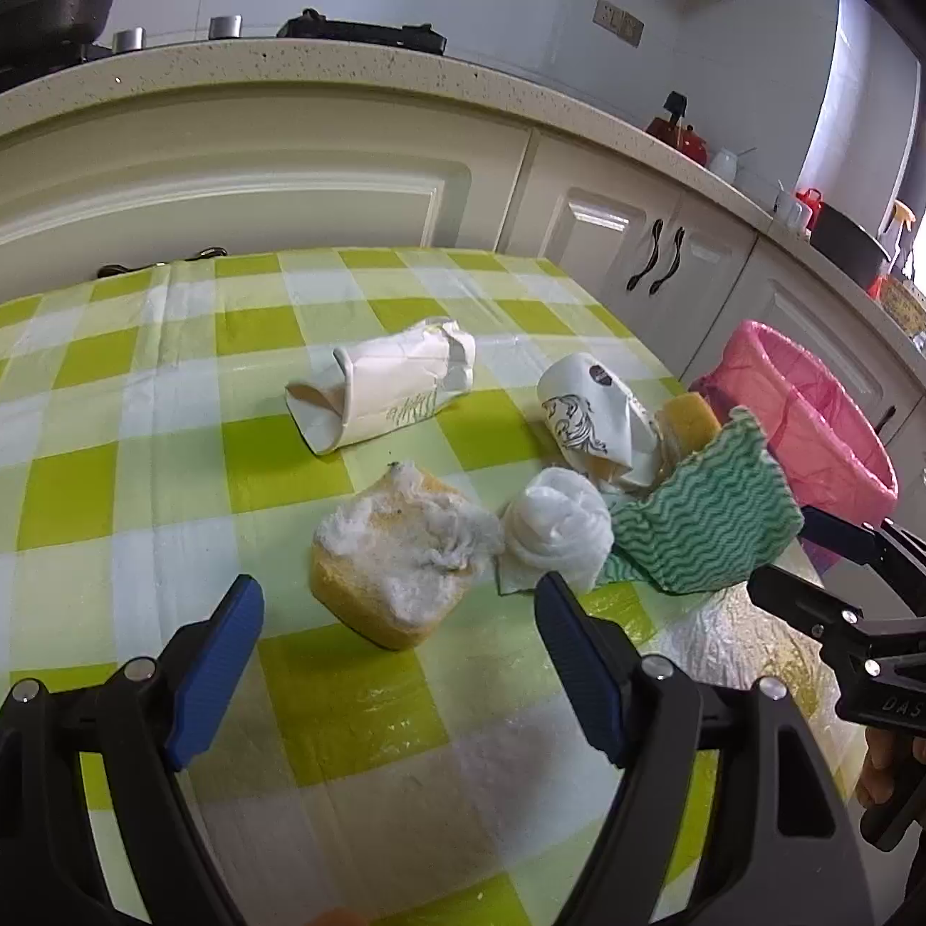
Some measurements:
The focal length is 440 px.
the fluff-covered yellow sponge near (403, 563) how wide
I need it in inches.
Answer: 2.2 inches
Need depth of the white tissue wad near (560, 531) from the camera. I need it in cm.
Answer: 15.5 centimetres
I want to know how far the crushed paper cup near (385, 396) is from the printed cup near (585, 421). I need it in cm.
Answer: 9.8 centimetres
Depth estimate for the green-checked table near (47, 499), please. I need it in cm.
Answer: 16.4 centimetres
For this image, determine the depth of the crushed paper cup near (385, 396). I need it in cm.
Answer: 20.0 centimetres
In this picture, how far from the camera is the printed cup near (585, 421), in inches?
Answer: 7.9 inches
